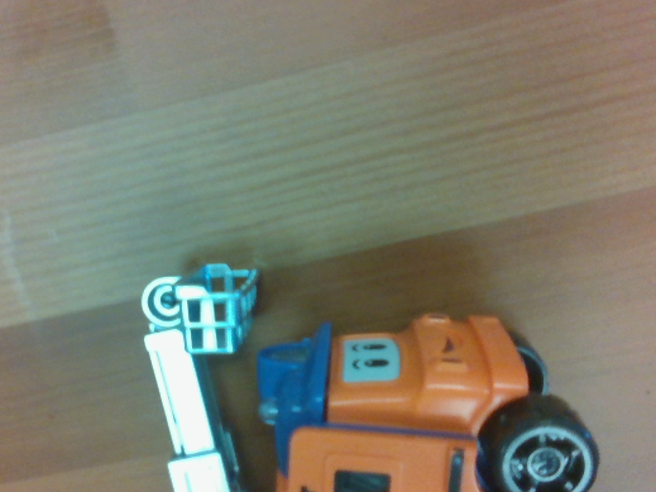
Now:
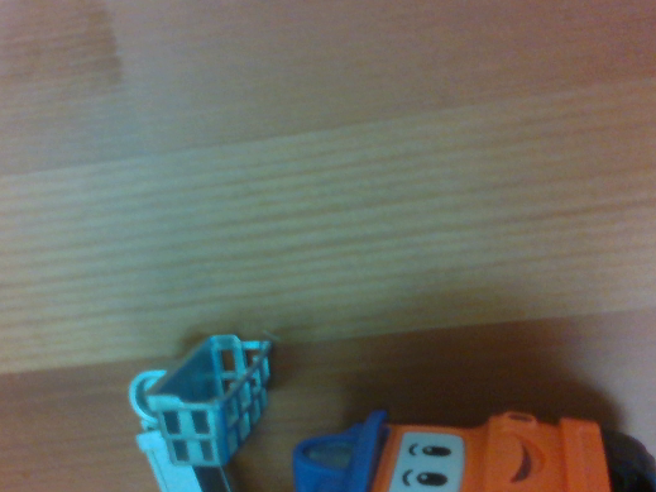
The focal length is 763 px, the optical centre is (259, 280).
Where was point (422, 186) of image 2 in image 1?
[375, 116]
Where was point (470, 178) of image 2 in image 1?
[414, 106]
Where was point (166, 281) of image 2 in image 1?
[165, 222]
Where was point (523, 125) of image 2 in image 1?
[452, 56]
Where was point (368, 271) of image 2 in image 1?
[338, 195]
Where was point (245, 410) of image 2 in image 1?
[245, 315]
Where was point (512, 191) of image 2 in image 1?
[450, 113]
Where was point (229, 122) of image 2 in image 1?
[209, 76]
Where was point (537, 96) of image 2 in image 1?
[460, 31]
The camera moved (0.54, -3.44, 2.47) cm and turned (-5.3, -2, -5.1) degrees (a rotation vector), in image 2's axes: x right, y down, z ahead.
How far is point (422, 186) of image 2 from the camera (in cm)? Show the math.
Same point in image 1: (375, 116)
Lens distortion: small
Without the rotation = (375, 116) rotated by (5.3, 2, 5.1) degrees = (423, 52)
Shift in y = 52 - 186 = -134 px
Pixels from centre = 52 - 280 = -228 px
Depth = (focal length * move down - pixels from centre * move ahead) / shift = (763 * (-3.44) - (-228) * 2.47) / (-134) = (-2624.72 - (-563.16)) / (-134) = -2061.56 / (-134) = 15.4 cm
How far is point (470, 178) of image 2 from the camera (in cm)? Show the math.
Same point in image 1: (414, 106)
Lens distortion: small
Without the rotation = (414, 106) rotated by (5.3, 2, 5.1) degrees = (465, 45)
Shift in y = 45 - 178 = -133 px
Pixels from centre = 45 - 280 = -235 px
Depth = (focal length * move down - pixels from centre * move ahead) / shift = (763 * (-3.44) - (-235) * 2.47) / (-133) = (-2624.72 - (-580.45)) / (-133) = -2044.27 / (-133) = 15.4 cm
